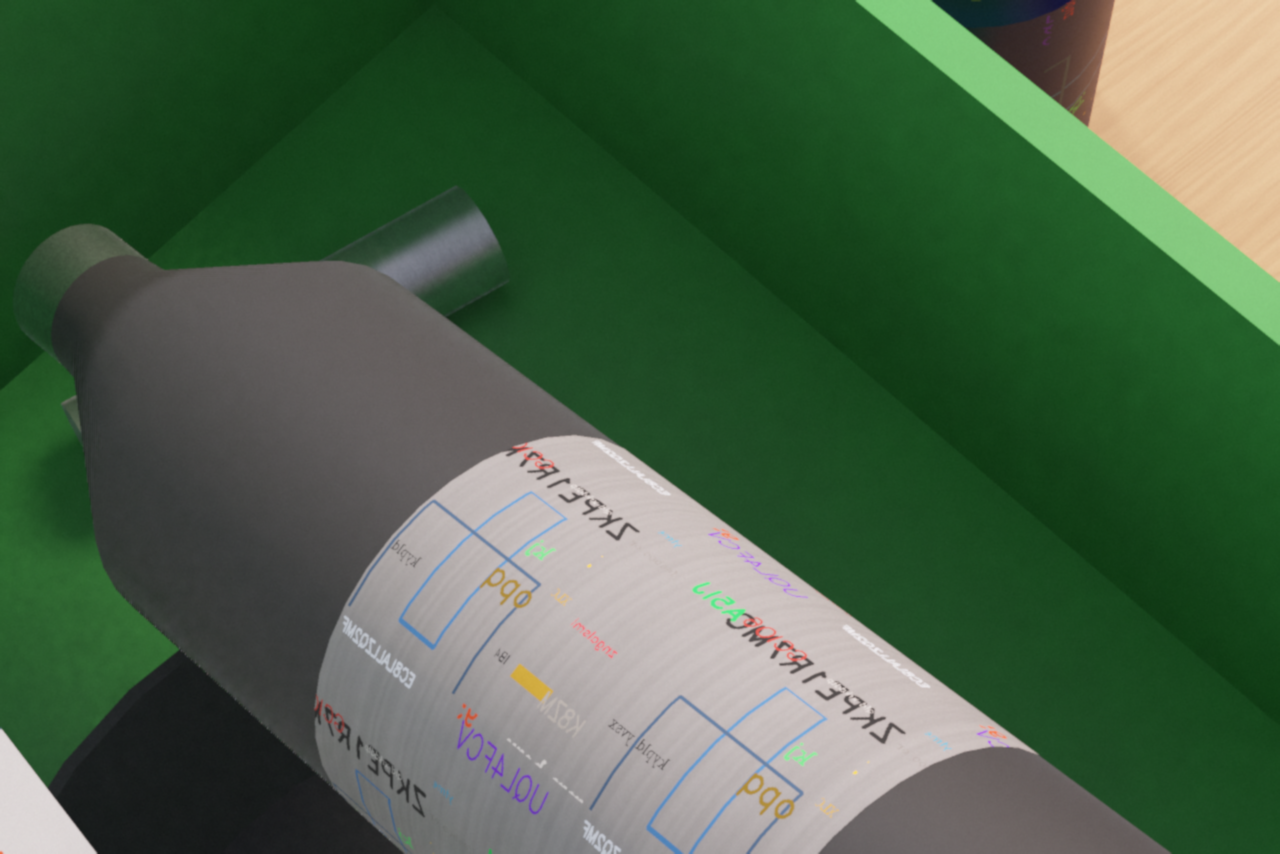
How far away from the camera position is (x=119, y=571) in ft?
2.331

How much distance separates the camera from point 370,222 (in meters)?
0.876

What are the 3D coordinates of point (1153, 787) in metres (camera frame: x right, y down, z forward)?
(0.120, 0.084, 0.814)

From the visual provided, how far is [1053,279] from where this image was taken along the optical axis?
733 millimetres

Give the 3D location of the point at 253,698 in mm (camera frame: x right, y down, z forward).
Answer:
(-76, 53, 683)

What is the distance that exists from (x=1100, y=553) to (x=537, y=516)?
0.222m

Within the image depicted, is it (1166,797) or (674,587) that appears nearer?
(674,587)

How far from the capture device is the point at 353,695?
650 mm

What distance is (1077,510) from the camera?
0.817 meters

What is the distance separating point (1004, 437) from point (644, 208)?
11.7 cm

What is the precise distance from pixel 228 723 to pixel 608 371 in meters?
0.144

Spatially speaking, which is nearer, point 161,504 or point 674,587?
point 674,587

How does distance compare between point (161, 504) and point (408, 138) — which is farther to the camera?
point (408, 138)

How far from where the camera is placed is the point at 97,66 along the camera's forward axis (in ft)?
2.582

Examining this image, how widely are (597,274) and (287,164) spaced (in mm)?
85

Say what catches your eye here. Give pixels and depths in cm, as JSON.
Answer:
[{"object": "bottle", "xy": [492, 590], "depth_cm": 63.6}]

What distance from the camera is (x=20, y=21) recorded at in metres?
0.748

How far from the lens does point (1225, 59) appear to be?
0.893 m
